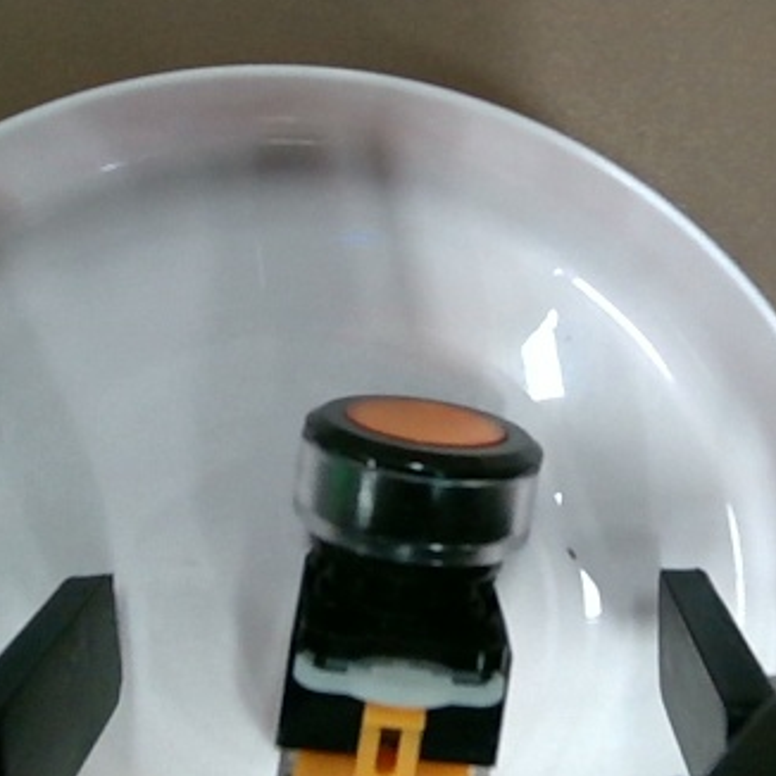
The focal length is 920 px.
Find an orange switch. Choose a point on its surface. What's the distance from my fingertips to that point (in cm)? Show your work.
Where the fingertips would meet: pixel (387, 589), depth ≈ 16.4 cm
Orange switch: pixel (401, 596), depth ≈ 12.0 cm
Forward = object depth − fingertip depth = 12.0 − 16.4 = -4.4 cm
Right of the fingertips ≈ 0.5 cm
Down from the fingertips ≈ -1.5 cm
Total distance = √(forward² + right² + down²) = √((-4.4)² + 0.5² + (-1.5)²) = 4.7 cm
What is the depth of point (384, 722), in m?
0.119
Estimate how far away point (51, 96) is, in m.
0.146
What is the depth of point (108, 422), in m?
0.148
